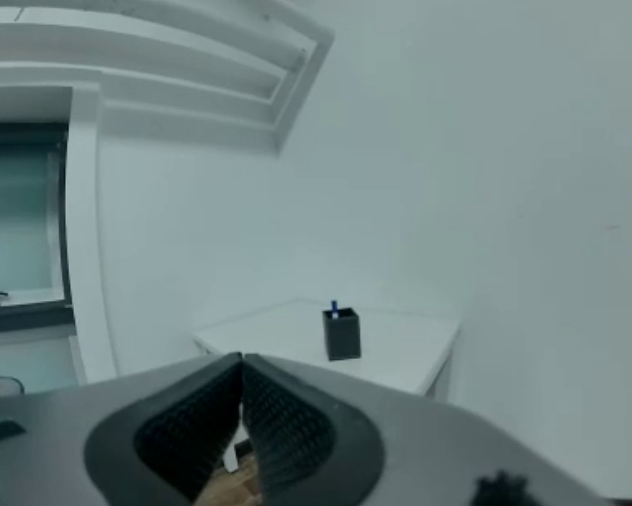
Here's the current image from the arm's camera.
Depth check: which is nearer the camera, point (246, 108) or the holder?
The holder.
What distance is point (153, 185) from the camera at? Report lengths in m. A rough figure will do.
Roughly 0.82 m.
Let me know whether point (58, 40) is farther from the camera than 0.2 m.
Yes.
